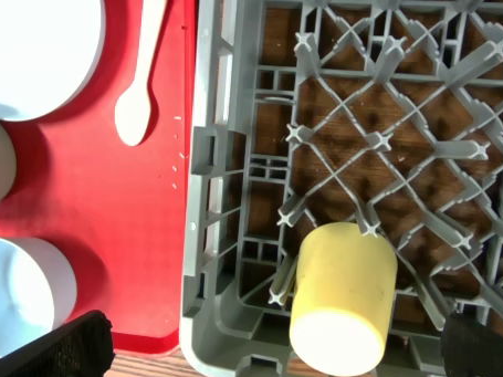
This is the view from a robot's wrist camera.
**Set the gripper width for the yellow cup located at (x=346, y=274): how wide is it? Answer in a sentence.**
It measures about 59 millimeters.

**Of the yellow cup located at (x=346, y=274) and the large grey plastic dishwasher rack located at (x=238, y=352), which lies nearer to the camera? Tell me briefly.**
The yellow cup, it seems.

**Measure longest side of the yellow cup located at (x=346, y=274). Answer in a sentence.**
I'd put the yellow cup located at (x=346, y=274) at 96 millimeters.

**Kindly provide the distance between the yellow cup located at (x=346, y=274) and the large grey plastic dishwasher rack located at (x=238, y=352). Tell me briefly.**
roughly 102 millimeters

